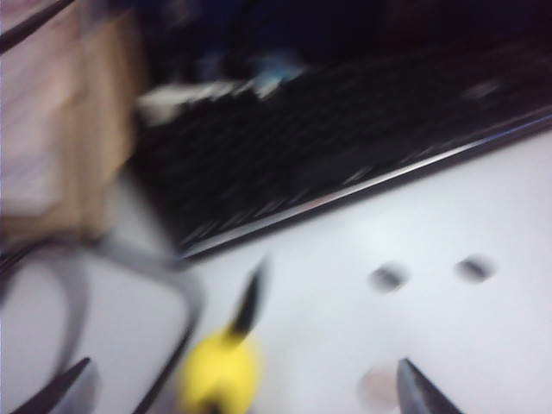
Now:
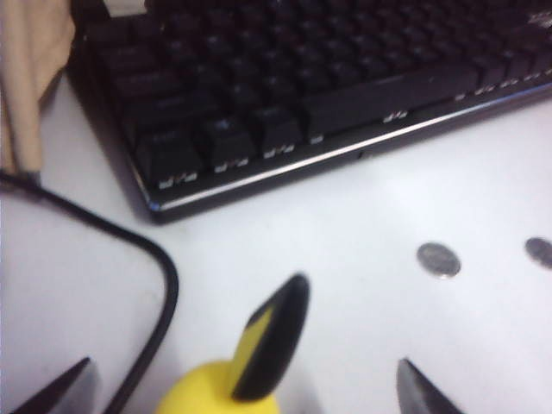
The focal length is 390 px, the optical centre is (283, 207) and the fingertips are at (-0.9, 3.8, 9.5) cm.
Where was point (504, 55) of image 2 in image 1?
[437, 126]
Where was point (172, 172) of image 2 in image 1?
[193, 231]
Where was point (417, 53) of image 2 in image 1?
[367, 131]
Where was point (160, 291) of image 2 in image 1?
[185, 314]
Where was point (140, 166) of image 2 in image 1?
[170, 228]
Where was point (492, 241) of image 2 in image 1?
[431, 261]
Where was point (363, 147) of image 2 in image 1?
[329, 202]
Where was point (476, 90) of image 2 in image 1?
[415, 154]
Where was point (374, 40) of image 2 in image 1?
[335, 126]
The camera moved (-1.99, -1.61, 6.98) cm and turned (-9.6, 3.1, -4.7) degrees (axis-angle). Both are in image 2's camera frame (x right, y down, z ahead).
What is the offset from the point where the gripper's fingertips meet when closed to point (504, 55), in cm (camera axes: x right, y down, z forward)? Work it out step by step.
Same point in image 1: (437, 126)
Lens distortion: small
Corrected for the turn = (437, 126) rotated by (9.6, -3.1, 4.7) degrees = (429, 70)
Disparity in x = 429 - 504 = -75 px
Pixels from centre = 429 - 283 = 146 px
Depth = (focal length * move right - pixels from centre * move ahead) / disparity = (390 * (-1.99) - 146 * 6.98) / (-75) = (-776.1 - 1019.08) / (-75) = -1795.18 / (-75) = 23.9 cm
Right of the camera = (x - centre x) * depth / focal length = (504 - 283) * 23.9 / 390 = 13.5 cm
Down from the camera = (y - centre y) * depth / focal length = (55 - 207) * 23.9 / 390 = -9.3 cm
From the fingertips = (right, down, depth) - fingertips = (13.5, -9.3, 23.9) - (-0.9, 3.8, 9.5) = (14.4, -13.1, 14.4) cm
Is that point where the fingertips would close? no
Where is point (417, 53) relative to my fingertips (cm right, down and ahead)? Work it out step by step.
Same point in image 1: (367, 131)
Lens distortion: small
Corrected for the turn = (367, 131) rotated by (9.6, -3.1, 4.7) degrees = (357, 68)
Disparity in x = 357 - 417 = -60 px
Pixels from centre = 357 - 283 = 74 px
Depth = (focal length * move right - pixels from centre * move ahead) / disparity = (390 * (-1.99) - 74 * 6.98) / (-60) = (-776.1 - 516.52) / (-60) = -1292.62 / (-60) = 21.5 cm
Right of the camera = (x - centre x) * depth / focal length = (417 - 283) * 21.5 / 390 = 7.4 cm
Down from the camera = (y - centre y) * depth / focal length = (53 - 207) * 21.5 / 390 = -8.5 cm
From the fingertips = (right, down, depth) - fingertips = (7.4, -8.5, 21.5) - (-0.9, 3.8, 9.5) = (8.3, -12.3, 12.0) cm
Is that point where the fingertips would close? no
